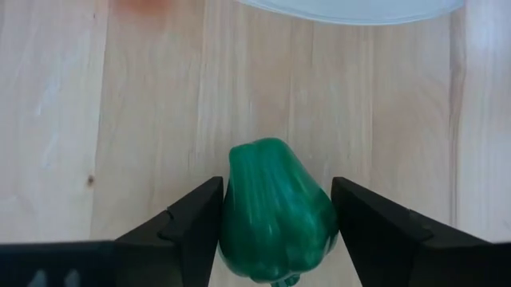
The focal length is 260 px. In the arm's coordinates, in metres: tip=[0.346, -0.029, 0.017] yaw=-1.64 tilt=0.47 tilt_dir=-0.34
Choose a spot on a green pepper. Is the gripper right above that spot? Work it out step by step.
Green pepper: pixel (279, 231)
Going straight down, the gripper lands at: (281, 191)
Error right in the picture ~ -0.006 m
Error up in the picture ~ -0.011 m
Picture right, in the arm's axes = (cos(yaw), sin(yaw)) = (cos(-1.64), sin(-1.64)) = (-0.069, -0.998)
Picture up, in the arm's axes = (-sin(yaw), cos(yaw)) = (0.998, -0.069)
Move = error right * picture right + error up * picture up = -0.006 * (-0.069, -0.998) + (-0.011) * (0.998, -0.069) = (-0.011, 0.007) m
Target = tip + move = (0.346, -0.029) + (-0.011, 0.007) = (0.335, -0.022) m
Length of the move = sqrt((-0.011)**2 + 0.007**2) = 0.013 m
Lined up (within 0.02 m)? 0.013 < 0.02, so yes
